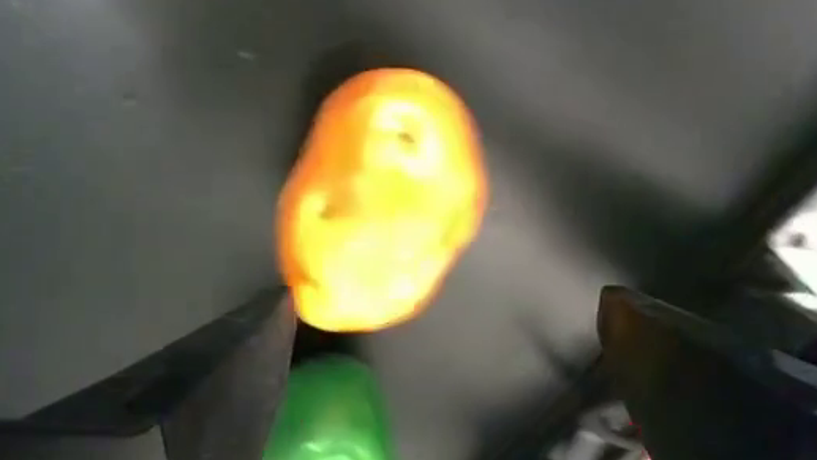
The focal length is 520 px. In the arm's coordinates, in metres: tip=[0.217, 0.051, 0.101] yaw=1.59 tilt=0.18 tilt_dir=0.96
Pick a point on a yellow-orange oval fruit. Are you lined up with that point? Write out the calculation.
Yellow-orange oval fruit: pixel (384, 195)
Where the gripper would land: (417, 196)
Gap right in the image ~ -0.010 m
Gap up in the image ~ -0.001 m
Image right, in the arm's axes = (cos(yaw), sin(yaw)) = (cos(1.59), sin(1.59)) = (-0.019, 1.000)
Image up, in the arm's axes = (-sin(yaw), cos(yaw)) = (-1.000, -0.019)
Move = gap right * image right + gap up * image up = -0.010 * (-0.019, 1.000) + (-0.001) * (-1.000, -0.019) = (0.001, -0.010) m
New position = tip + move = (0.217, 0.051) + (0.001, -0.010) = (0.218, 0.041) m
Length of the move = sqrt(0.001**2 + (-0.010)**2) = 0.010 m
Lined up (within 0.02 m)? 0.010 < 0.02, so yes
